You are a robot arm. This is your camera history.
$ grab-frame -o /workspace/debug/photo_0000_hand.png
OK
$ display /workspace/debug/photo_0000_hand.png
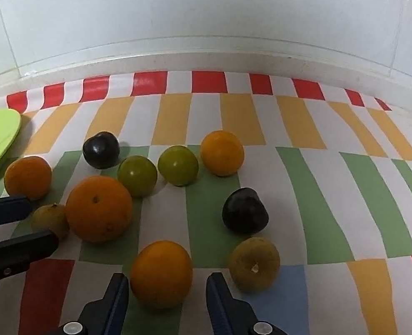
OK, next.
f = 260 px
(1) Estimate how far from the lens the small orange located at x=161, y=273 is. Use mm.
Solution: around 101 millimetres
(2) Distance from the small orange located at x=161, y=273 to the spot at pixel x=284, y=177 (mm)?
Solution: around 132 millimetres
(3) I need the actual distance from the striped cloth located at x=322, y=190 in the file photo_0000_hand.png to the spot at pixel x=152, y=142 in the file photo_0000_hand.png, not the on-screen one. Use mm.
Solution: around 149 millimetres
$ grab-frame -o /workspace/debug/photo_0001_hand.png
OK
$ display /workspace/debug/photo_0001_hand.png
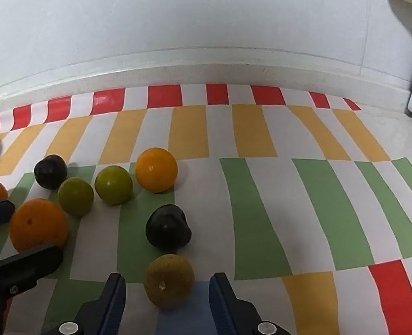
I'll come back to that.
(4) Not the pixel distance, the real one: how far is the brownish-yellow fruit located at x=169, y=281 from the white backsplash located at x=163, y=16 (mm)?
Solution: around 304 millimetres
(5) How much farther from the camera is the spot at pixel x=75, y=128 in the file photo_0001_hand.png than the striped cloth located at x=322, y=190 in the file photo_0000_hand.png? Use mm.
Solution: 90 millimetres
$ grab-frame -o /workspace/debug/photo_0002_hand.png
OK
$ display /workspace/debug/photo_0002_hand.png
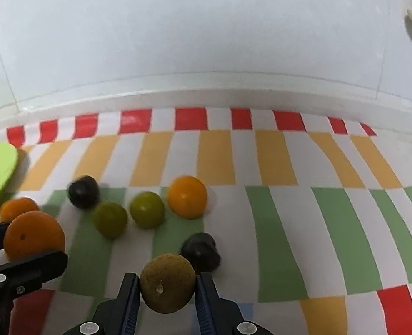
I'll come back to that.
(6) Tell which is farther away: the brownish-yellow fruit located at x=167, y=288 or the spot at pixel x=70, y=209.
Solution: the spot at pixel x=70, y=209
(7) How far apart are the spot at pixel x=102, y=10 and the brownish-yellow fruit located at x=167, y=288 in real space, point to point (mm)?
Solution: around 331 millimetres
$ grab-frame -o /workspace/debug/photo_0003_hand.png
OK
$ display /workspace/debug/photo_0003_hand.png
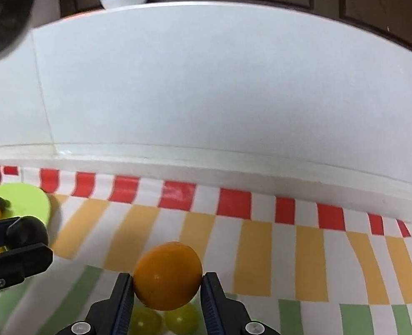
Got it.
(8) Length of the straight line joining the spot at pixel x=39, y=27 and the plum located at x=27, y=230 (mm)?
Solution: around 295 millimetres
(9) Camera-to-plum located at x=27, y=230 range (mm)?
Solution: around 123 millimetres
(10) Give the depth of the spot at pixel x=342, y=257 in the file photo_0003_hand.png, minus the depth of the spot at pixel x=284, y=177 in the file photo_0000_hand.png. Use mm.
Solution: 61 millimetres
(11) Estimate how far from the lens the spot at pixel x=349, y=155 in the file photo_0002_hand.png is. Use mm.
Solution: around 291 millimetres
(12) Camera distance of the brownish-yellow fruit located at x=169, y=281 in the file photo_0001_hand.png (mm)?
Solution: around 115 millimetres
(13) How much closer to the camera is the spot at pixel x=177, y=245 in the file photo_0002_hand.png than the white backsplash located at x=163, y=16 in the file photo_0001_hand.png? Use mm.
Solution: 100 millimetres
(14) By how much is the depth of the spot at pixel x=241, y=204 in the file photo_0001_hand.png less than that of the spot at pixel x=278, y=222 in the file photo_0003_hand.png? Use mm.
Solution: 120 millimetres
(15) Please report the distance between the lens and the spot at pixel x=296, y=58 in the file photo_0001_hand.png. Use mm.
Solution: around 331 millimetres
